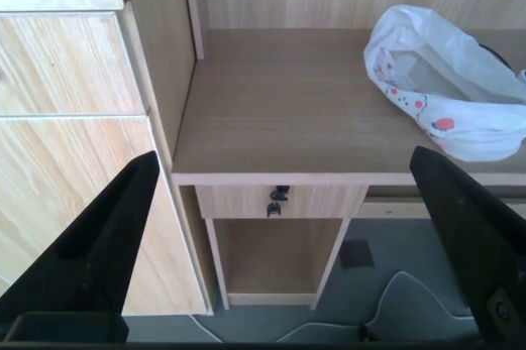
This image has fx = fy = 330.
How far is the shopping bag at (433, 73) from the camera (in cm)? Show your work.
True size ≈ 32.1 cm
Edges: (376, 25), (520, 146)
Size in the image = √((520 − 376)² + (146 − 25)²) = 188 px
Depth = focal length × true size ÷ size in the image = 330 × 32.1 ÷ 188 = 56.3 cm
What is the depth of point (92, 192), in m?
0.515
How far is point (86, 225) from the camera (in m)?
0.090
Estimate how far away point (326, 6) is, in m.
0.726
